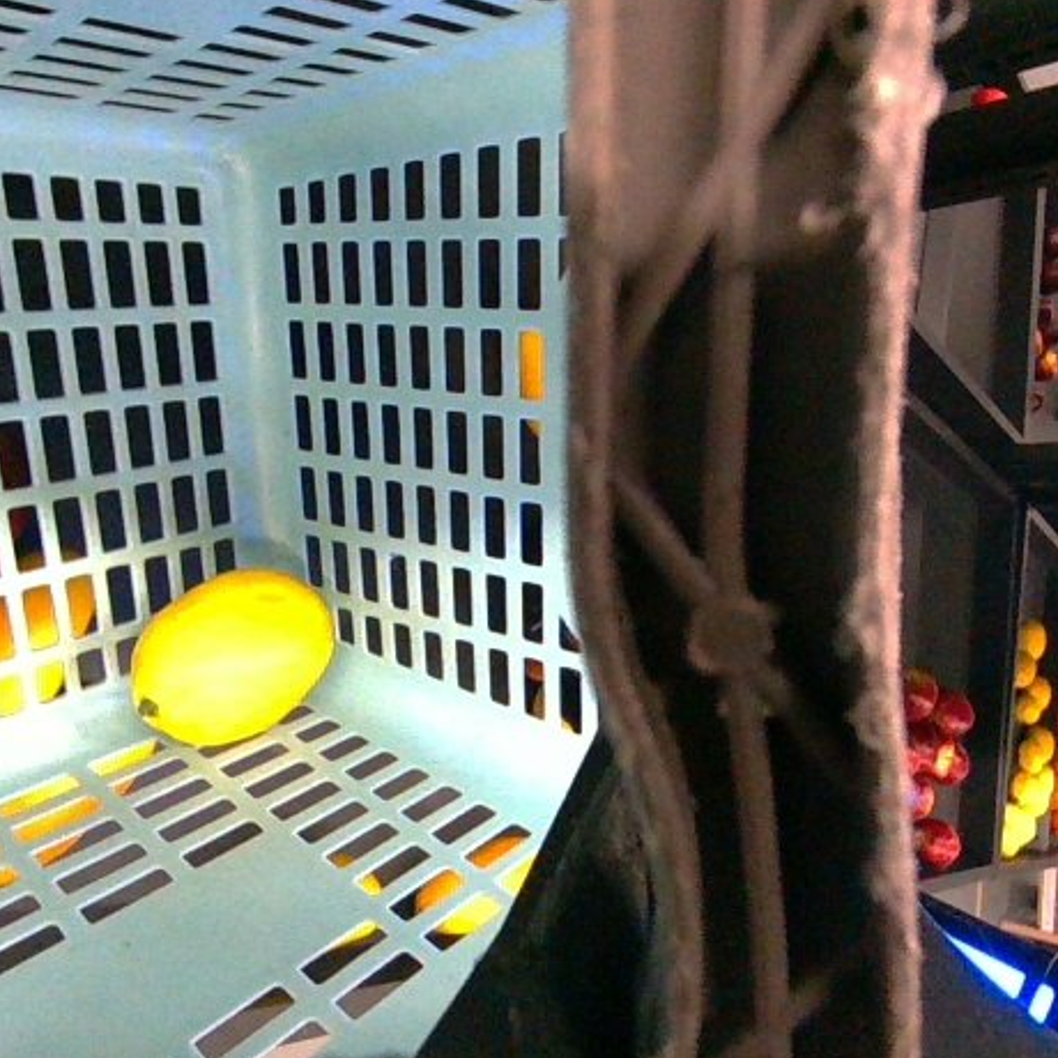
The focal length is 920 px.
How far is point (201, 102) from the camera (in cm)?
26.5
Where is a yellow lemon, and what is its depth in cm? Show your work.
Position in the image: (233, 656)
Endpoints: (143, 716), (321, 598)
Size in the image = sqrt((321 - 143)^2 + (716 - 598)^2) = 214 px
Physical size: about 7.1 cm
Distance = focal length * physical size / size in the image = 920 * 7.1 / 214 = 30.5 cm
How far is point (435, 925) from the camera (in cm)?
25.1
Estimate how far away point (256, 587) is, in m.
0.327
